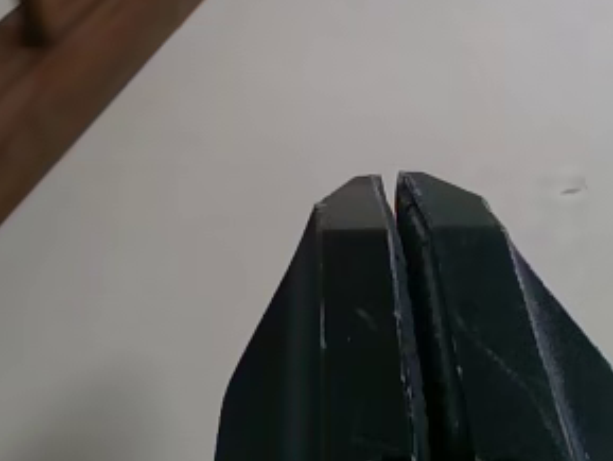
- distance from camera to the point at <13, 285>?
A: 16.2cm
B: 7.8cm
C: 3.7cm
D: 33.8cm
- A
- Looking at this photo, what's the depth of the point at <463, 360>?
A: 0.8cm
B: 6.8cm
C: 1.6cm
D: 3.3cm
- B
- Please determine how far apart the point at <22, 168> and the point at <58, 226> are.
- 1.4cm
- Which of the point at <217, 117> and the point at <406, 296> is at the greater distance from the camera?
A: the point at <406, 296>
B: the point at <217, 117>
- B
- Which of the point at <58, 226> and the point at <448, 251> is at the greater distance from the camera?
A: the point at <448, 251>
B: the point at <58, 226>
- B
